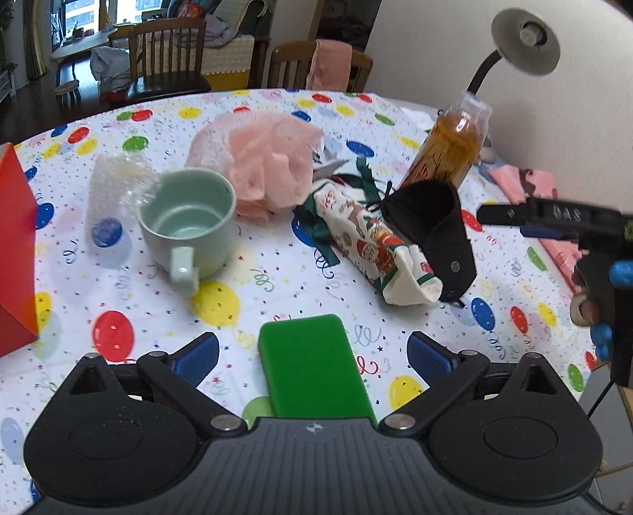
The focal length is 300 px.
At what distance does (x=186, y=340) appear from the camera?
0.752 feet

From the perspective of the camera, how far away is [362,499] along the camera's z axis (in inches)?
1.44

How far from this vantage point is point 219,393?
0.690ft

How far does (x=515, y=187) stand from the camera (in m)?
0.537

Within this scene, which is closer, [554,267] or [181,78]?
[554,267]

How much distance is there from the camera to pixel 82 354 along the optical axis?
19.2cm

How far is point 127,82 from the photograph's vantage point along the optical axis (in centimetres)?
161.5

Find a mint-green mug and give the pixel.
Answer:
[186,222]

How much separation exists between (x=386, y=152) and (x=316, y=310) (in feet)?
1.123

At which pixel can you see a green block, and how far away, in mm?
(314, 376), 206 mm

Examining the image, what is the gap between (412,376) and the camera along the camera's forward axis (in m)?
0.254

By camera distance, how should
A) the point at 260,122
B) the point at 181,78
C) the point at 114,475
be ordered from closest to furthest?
the point at 114,475 < the point at 260,122 < the point at 181,78

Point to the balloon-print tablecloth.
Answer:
[277, 277]

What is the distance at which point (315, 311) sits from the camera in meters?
0.274

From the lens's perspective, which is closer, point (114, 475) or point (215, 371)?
point (114, 475)

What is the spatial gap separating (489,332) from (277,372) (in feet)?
0.833

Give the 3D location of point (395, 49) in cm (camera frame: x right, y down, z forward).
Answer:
(30.2, -80.5, 86.7)

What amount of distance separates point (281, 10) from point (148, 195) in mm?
2014

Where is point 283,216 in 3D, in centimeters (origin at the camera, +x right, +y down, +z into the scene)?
(-3.6, -5.5, 33.7)

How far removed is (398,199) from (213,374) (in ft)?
0.908
